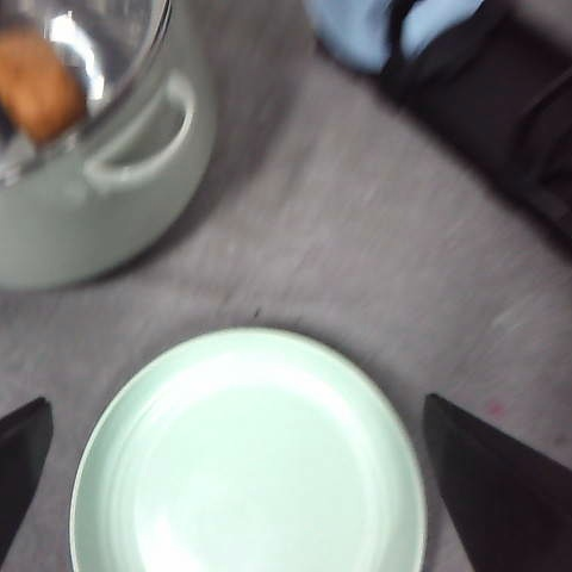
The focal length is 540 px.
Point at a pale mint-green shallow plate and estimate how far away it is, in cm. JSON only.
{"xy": [249, 453], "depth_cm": 32.8}
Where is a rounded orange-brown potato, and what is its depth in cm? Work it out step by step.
Pixel: (41, 95)
Endpoints: (1, 104), (60, 61)
Apparent span = √((60 − 1)² + (104 − 61)²) = 73 px
Actual span ≈ 4.9 cm
Distance from the camera = focal length × actual span / apparent span = 540 × 4.9 / 73 = 36.2 cm
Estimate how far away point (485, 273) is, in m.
0.35
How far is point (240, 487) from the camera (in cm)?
32.2
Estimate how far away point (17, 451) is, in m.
0.10
